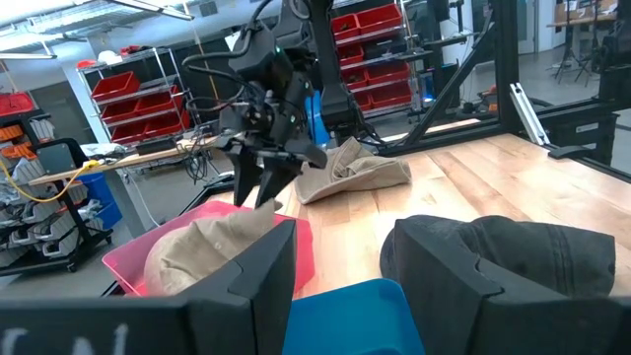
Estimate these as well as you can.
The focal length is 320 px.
**Question:** Determine the axial distance between the fingertips and the beige hat located at (201, 250). Round it. Write numbers in words.
**Answer:** nine inches

**Question:** Relative to my fingertips, how far to the side is the beige hat located at (201, 250)? Round it. Write numbers in words.
**Answer:** left by six inches

**Question:** To aim the TCP right at the beige hat located at (201, 250), is that up or down in the image?
**Answer:** down

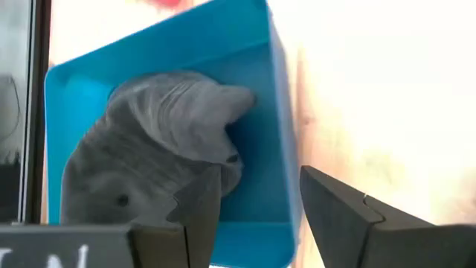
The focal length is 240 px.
**Question:** Determine the axial distance between the fingertips and the dark grey hat located at (161, 145). Round it. Write numbers in words.
**Answer:** three inches

**Question:** Relative to my fingertips, how far to the side is the dark grey hat located at (161, 145)? Round it. Write numbers in words.
**Answer:** left by three inches

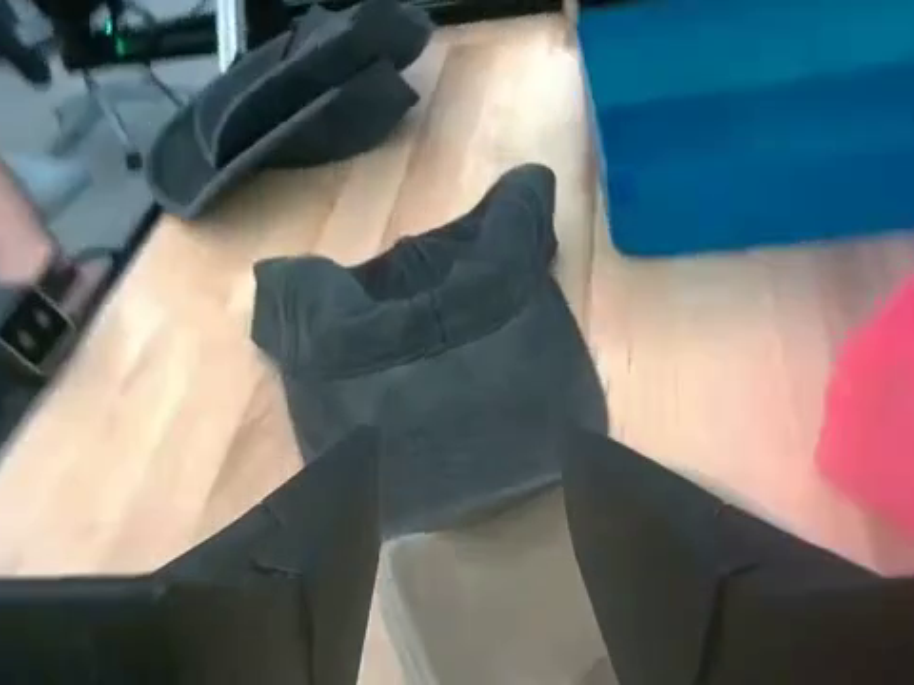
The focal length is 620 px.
**Question:** Determine the axial distance between the fingertips and the wristwatch located at (25, 313). Round it. Write numbers in words.
**Answer:** ten inches

**Question:** Relative to my fingertips, how far to the side is the wristwatch located at (25, 313)? Round it. Write numbers in words.
**Answer:** left by ten inches

